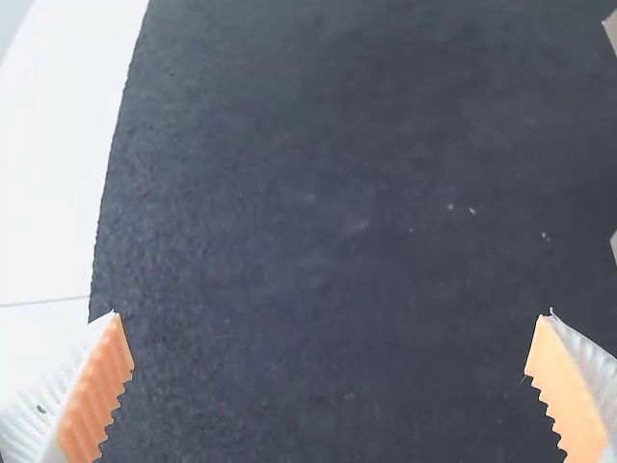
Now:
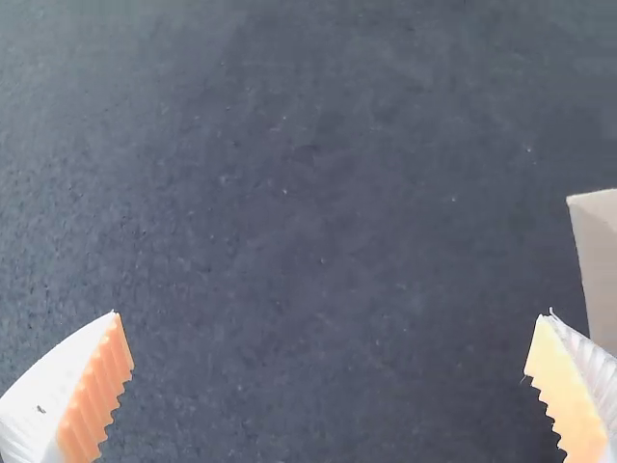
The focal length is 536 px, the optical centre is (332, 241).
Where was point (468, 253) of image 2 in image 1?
[562, 102]
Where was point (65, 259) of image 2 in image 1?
[291, 89]
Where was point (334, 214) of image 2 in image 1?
[478, 74]
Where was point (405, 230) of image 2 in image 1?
[522, 86]
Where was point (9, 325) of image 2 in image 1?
[238, 126]
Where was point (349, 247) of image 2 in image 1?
[489, 90]
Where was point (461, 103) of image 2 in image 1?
[552, 29]
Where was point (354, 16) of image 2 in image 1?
out of view
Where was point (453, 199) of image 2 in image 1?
[551, 74]
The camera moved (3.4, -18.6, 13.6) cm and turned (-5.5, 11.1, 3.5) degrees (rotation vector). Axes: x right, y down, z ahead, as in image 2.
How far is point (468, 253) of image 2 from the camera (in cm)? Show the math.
Same point in image 1: (562, 102)
Lens distortion: too large to triangulate
Depth ~ 30.9 cm
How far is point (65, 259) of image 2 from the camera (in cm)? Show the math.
Same point in image 1: (291, 89)
Lens distortion: too large to triangulate
Depth ~ 29.4 cm
